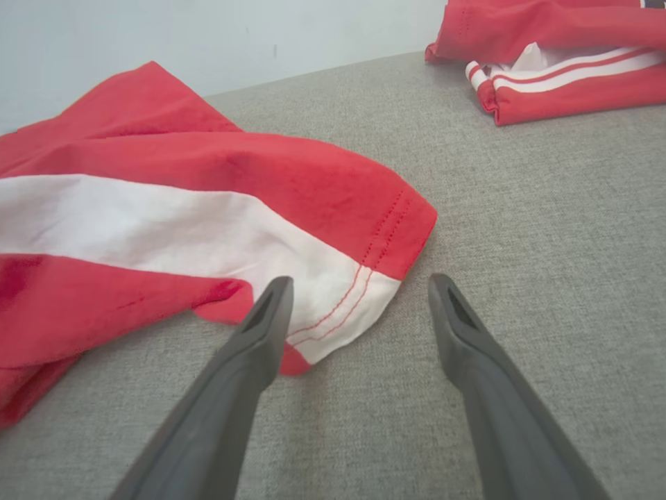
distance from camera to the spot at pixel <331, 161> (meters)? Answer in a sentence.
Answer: The spot at pixel <331, 161> appears at a camera distance of 0.141 m.
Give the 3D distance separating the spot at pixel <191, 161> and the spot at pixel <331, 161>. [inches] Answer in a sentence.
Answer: The segment joining the spot at pixel <191, 161> and the spot at pixel <331, 161> has a length of 2.3 in.
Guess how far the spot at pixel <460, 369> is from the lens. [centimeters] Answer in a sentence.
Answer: The distance between the lens and the spot at pixel <460, 369> is 7.8 cm.
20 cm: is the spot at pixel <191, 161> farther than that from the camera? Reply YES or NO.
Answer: NO
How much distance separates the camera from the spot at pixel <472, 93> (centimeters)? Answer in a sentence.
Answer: Measured from the camera, the spot at pixel <472, 93> is 24.2 cm away.
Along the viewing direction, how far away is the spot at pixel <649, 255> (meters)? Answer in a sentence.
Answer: The range from the camera to the spot at pixel <649, 255> is 0.122 m.
